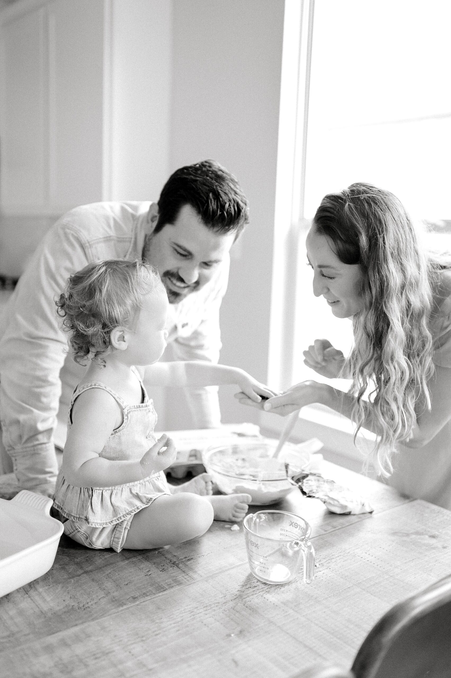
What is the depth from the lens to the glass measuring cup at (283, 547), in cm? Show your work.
Opposite edges: (278, 510), (278, 584)
Actual span across the view: about 12.5 cm
Span in pixels = 584 - 510 = 74 px
Focal length: about 610 px
Distance from the camera = focal length * actual span / span in pixels = 610 * 12.5 / 74 = 103.0 cm
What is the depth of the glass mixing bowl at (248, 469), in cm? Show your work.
Opposite edges: (206, 472), (287, 472)
Actual span across the view: about 18.5 cm
Span in pixels = 287 - 206 = 81 px
Distance from the camera = focal length * actual span / span in pixels = 610 * 18.5 / 81 = 139.3 cm
